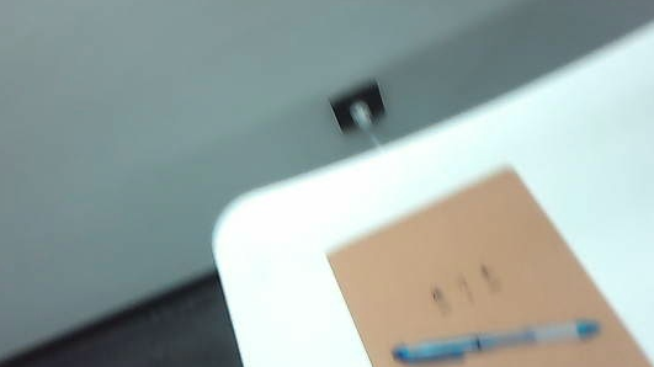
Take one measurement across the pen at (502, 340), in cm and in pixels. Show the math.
True size ≈ 15.2 cm
Endpoints: (394, 356), (599, 326)
Size in the image = √((599 − 394)² + (356 − 326)²) = 207 px
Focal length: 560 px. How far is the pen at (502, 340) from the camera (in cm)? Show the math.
Distance = focal length × true size ÷ size in the image = 560 × 15.2 ÷ 207 = 41.1 cm
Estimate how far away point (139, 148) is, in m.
0.905
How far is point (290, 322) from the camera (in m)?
0.477
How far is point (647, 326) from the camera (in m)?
0.405
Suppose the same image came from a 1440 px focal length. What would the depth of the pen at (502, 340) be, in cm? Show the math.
Distance = focal length × true size ÷ size in the image = 1440 × 15.2 ÷ 207 = 105.7 cm
